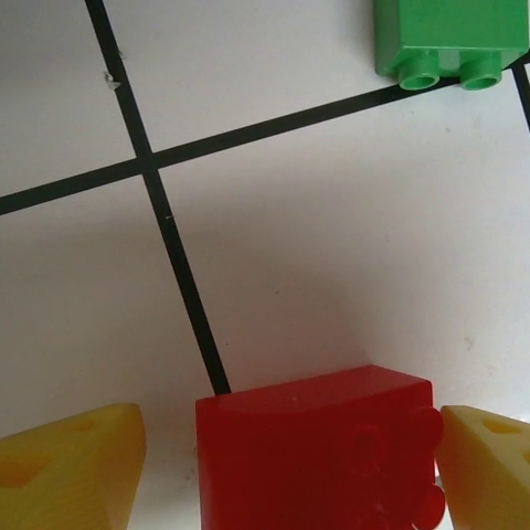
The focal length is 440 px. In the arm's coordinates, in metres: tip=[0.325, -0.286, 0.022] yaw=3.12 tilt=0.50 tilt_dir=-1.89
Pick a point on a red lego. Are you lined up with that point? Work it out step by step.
Red lego: pixel (313, 454)
Where the gripper would land: (289, 426)
Error right in the image ≈ 0.002 m
Error up in the image ≈ 0.000 m
Image right, in the arm's axes = (cos(yaw), sin(yaw)) = (cos(3.12), sin(3.12)) = (-1.000, 0.022)
Image up, in the arm's axes = (-sin(yaw), cos(yaw)) = (-0.022, -1.000)
Move = error right × image right + error up × image up = 0.002 × (-1.000, 0.022) + 0.000 × (-0.022, -1.000) = (-0.002, 0.000) m
Goal = tip + move = (0.325, -0.286) + (-0.002, 0.000) = (0.323, -0.286) m
Distance to move = √((-0.002)² + 0.000²) = 0.002 m
Lined up (within 0.02 m)? 0.002 < 0.02, so yes
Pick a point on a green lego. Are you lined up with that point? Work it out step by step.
Green lego: pixel (452, 38)
Where the gripper would land: (289, 426)
Error right in the image ≈ 0.036 m
Error up in the image ≈ 0.086 m
Image right, in the arm's axes = (cos(yaw), sin(yaw)) = (cos(3.12), sin(3.12)) = (-1.000, 0.022)
Image up, in the arm's axes = (-sin(yaw), cos(yaw)) = (-0.022, -1.000)
Move = error right × image right + error up × image up = 0.036 × (-1.000, 0.022) + 0.086 × (-0.022, -1.000) = (-0.038, -0.085) m
Goal = tip + move = (0.325, -0.286) + (-0.038, -0.085) = (0.287, -0.371) m
Distance to move = √((-0.038)² + (-0.085)²) = 0.093 m
Lined up (within 0.02 m)? 0.093 ≥ 0.02, so no
